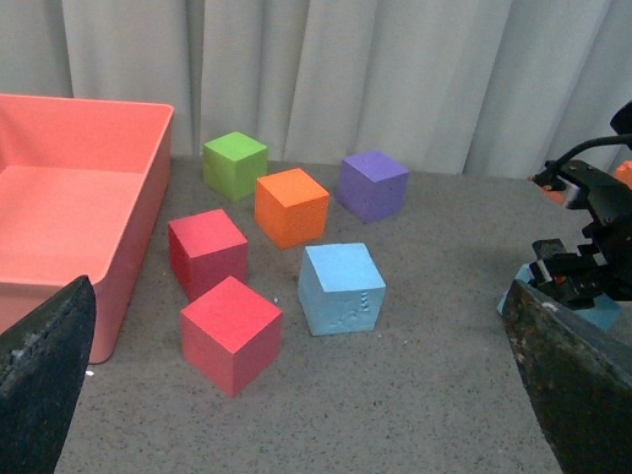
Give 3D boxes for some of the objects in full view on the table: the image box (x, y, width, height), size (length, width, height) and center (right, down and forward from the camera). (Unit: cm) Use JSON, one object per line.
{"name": "red cube", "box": [180, 277, 103, 120], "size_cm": [6.1, 5.9, 5.7], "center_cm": [-6.9, 8.6, 40.2]}

